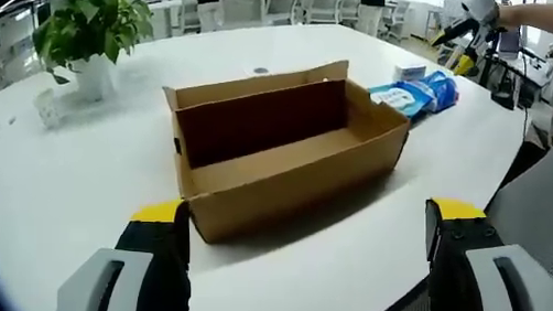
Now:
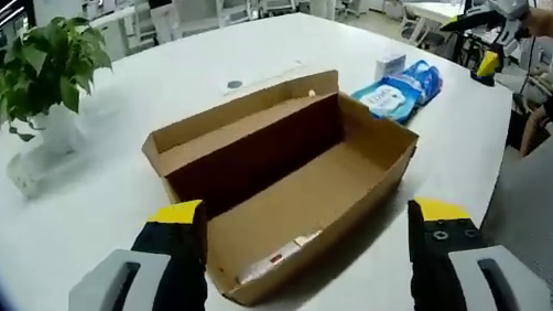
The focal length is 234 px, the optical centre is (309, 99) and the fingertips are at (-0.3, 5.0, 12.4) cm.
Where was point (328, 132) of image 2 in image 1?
[332, 116]
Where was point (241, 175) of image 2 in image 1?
[243, 132]
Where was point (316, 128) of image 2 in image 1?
[321, 108]
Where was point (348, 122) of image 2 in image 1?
[351, 109]
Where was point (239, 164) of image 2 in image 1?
[243, 120]
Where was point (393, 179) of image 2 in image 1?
[384, 158]
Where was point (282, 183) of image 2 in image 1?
[279, 148]
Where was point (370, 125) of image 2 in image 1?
[368, 109]
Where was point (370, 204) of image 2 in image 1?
[357, 174]
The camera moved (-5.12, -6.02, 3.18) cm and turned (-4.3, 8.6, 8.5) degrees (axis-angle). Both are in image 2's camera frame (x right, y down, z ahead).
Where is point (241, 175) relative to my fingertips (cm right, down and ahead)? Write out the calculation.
Match in image 1: (243, 132)
Lens distortion: too large to triangulate
Depth by eye ≈ 29.2 cm
Right of the camera ≈ -9.0 cm
Down from the camera ≈ 10.2 cm
From the fingertips = (right, down, depth) − fingertips = (-9.0, 10.2, 29.2) − (-0.3, 5.0, 12.4) = (-8.7, 5.2, 16.8) cm
Between the fingers? no
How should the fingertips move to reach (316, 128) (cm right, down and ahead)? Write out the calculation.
Match in image 1: (321, 108)
Lens distortion: small
With the camera's turn undone = (321, 108) rotated by (4.3, -8.6, -8.5) degrees = (286, 91)
Disparity in y = 91 − 128 = -37 px
Pixels from centre = 91 − 99 = -8 px
Depth = (focal length × move down − pixels from centre × move ahead) / disparity = (234 × (-6.02) − (-8) × 3.18) / (-37) = (-1408.68 − (-25.44)) / (-37) = -1383.24 / (-37) = 37.4 cm
Right of the camera = (x − centre x) × depth / focal length = (316 − 309) × 37.4 / 234 = 1.1 cm
Down from the camera = (y − centre y) × depth / focal length = (128 − 99) × 37.4 / 234 = 4.6 cm
From the fingertips = (right, down, depth) − fingertips = (1.1, 4.6, 37.4) − (-0.3, 5.0, 12.4) = (1.4, -0.4, 25.0) cm
Between the fingers? no
